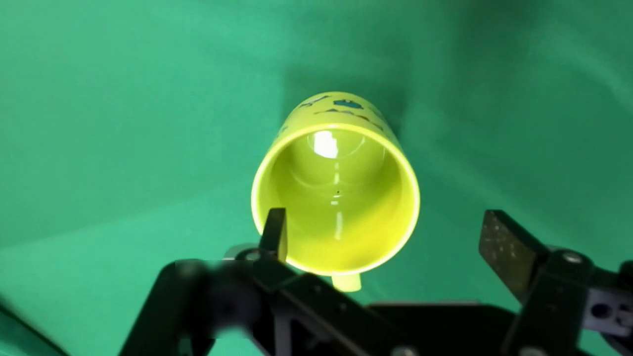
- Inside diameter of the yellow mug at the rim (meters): 0.078
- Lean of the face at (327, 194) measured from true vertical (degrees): 12
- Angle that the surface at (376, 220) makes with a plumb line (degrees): 1
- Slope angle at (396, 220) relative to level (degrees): 87
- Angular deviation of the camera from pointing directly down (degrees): 23
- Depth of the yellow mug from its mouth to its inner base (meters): 0.096
